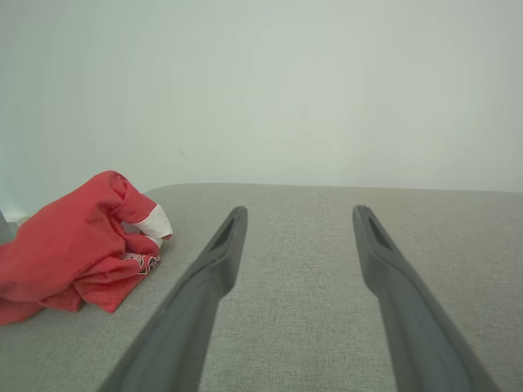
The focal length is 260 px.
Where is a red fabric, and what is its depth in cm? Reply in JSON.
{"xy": [60, 267], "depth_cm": 22.0}
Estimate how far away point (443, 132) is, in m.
0.625
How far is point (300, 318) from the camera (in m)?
0.249
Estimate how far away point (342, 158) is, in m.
0.670
